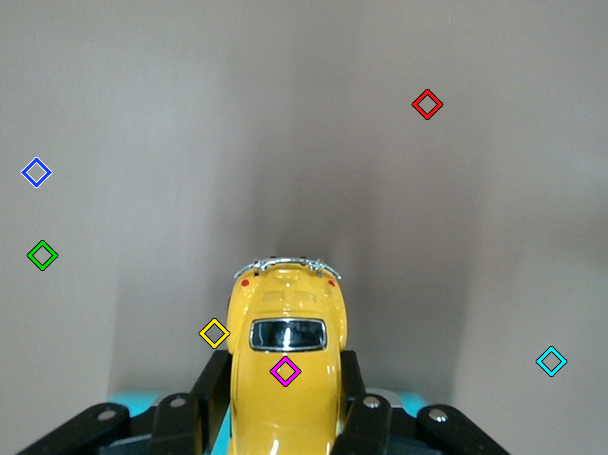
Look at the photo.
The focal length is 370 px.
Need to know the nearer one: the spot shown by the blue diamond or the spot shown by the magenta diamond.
the spot shown by the magenta diamond
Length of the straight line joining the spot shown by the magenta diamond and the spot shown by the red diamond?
11.7 inches
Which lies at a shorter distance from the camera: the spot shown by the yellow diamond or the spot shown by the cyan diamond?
the spot shown by the yellow diamond
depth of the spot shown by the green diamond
11.3 inches
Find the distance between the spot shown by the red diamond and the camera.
13.4 inches
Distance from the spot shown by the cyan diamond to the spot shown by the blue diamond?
21.0 inches
